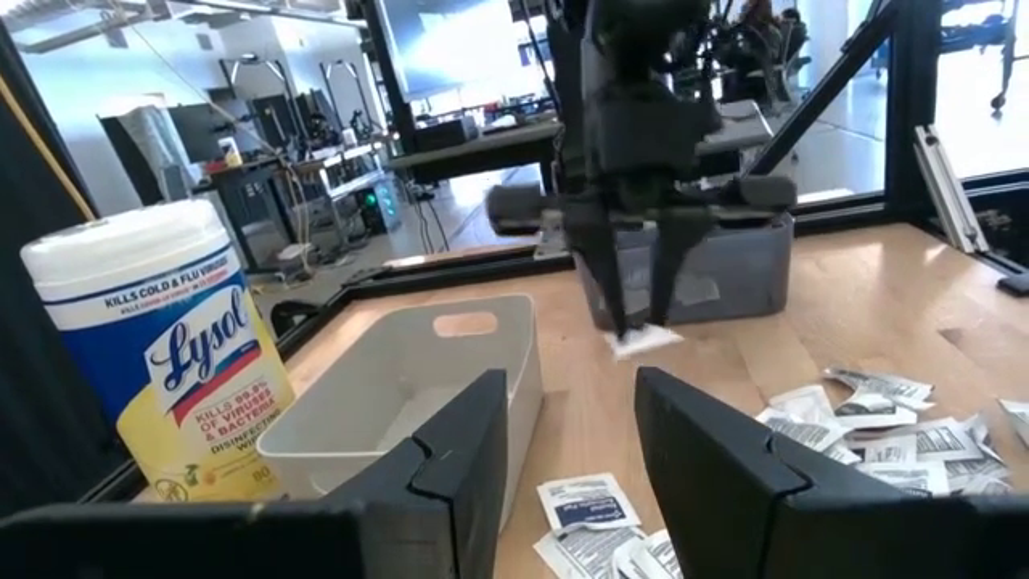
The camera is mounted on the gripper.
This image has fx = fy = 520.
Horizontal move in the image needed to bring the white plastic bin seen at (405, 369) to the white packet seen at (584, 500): right.
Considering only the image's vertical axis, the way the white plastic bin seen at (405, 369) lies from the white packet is up.
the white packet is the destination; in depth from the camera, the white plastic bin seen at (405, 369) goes closer
